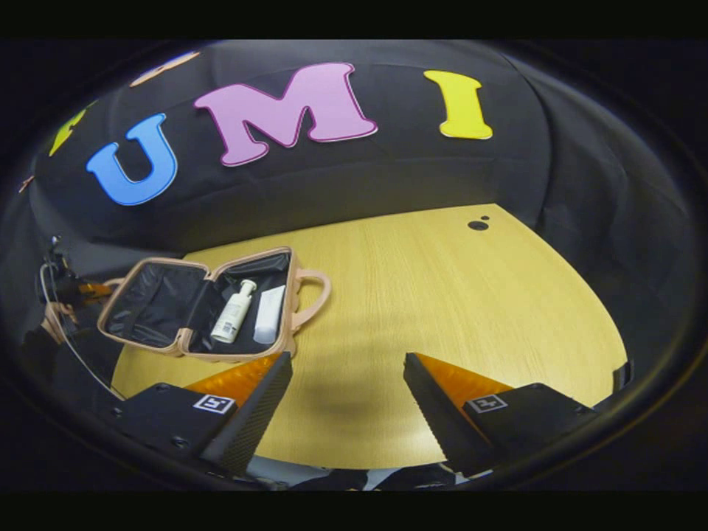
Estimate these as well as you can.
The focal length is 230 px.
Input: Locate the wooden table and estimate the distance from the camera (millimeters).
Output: [459, 310], 337mm
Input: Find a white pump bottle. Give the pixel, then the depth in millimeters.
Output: [233, 312], 402mm
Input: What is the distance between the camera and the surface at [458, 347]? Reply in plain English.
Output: It's about 283mm away.
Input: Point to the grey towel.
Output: This photo doesn't show any grey towel.
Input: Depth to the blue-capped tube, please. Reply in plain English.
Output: This photo doesn't show any blue-capped tube.
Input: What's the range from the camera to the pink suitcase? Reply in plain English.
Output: The depth is 304mm.
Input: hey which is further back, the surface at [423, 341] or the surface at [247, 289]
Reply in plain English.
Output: The surface at [247, 289].
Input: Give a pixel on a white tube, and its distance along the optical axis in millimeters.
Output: [269, 316], 400mm
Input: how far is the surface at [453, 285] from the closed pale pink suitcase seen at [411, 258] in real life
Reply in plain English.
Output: No closed pale pink suitcase in view, so I can't say.
